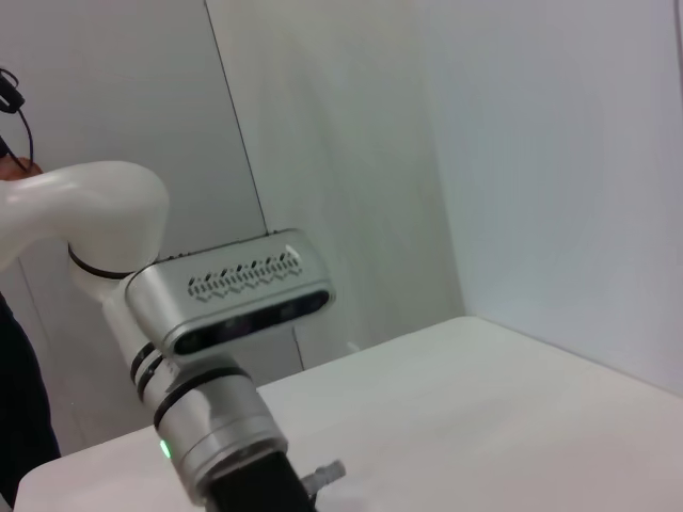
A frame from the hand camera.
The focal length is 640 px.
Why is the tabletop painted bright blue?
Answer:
The tabletop isn't bright blue; it is white.
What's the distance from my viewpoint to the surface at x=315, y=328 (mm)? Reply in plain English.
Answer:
Roughly 1972 mm from the viewpoint.
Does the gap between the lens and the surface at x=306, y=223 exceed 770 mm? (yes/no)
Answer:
Yes
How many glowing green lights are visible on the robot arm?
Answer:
There is one glowing green light on the arm.
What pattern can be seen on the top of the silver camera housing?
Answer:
It has rows of small dark slots that look like vents.
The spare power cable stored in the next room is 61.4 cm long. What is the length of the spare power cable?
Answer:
61.4 cm
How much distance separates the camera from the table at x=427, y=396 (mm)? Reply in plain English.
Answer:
Maybe 692 mm.
